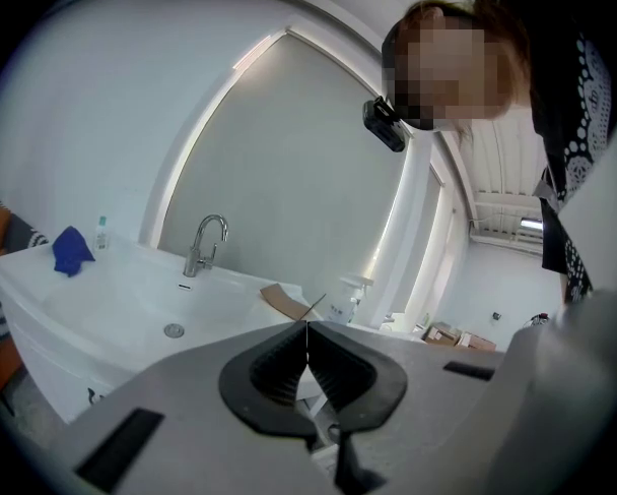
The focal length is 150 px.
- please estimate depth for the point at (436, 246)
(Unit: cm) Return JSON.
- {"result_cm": 182.4}
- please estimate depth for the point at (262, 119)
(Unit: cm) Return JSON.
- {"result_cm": 71.5}
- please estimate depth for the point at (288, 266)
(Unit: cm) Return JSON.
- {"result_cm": 97.1}
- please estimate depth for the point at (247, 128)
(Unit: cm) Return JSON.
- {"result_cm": 69.2}
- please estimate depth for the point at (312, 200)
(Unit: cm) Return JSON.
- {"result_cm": 96.2}
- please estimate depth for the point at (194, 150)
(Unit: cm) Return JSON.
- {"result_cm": 59.7}
